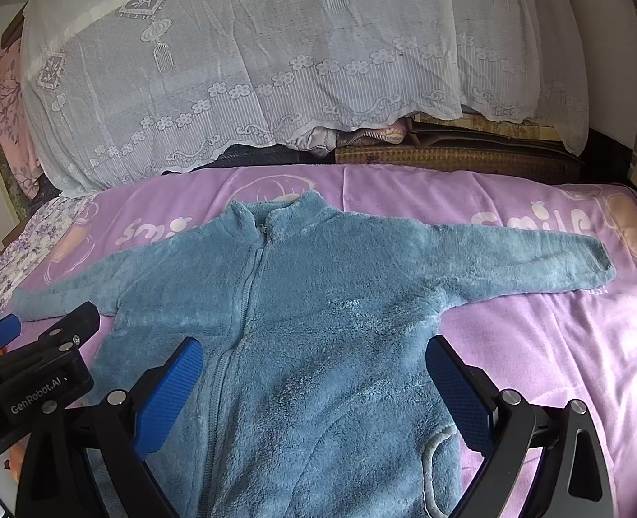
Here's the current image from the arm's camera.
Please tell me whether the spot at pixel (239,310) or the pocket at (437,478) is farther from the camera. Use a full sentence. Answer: Of the spot at pixel (239,310) and the pocket at (437,478), the more remote from the camera is the spot at pixel (239,310).
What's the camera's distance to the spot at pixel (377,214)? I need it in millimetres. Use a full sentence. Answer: In camera coordinates, the spot at pixel (377,214) has a depth of 387mm.
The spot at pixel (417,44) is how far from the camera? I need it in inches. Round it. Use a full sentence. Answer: Measured from the camera, the spot at pixel (417,44) is 17in away.
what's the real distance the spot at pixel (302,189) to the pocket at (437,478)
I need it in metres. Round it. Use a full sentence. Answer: A straight line from the spot at pixel (302,189) to the pocket at (437,478) would be 0.43m long.
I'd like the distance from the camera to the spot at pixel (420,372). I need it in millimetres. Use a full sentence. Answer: In this image, the depth of the spot at pixel (420,372) is roughly 192mm.
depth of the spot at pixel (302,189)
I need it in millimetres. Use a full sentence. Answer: From the viewpoint of this photo, the spot at pixel (302,189) is 458mm away.
